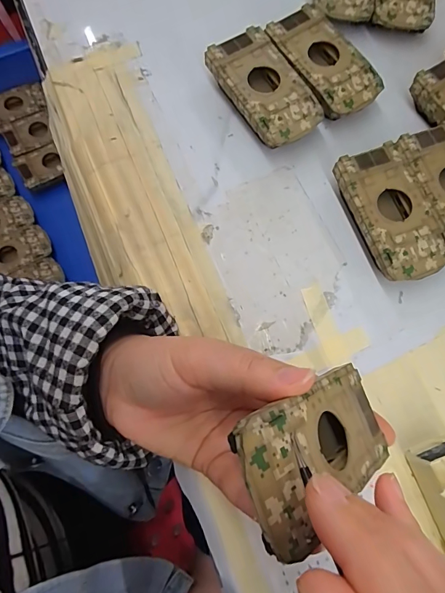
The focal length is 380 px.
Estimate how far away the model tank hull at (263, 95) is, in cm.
29.7
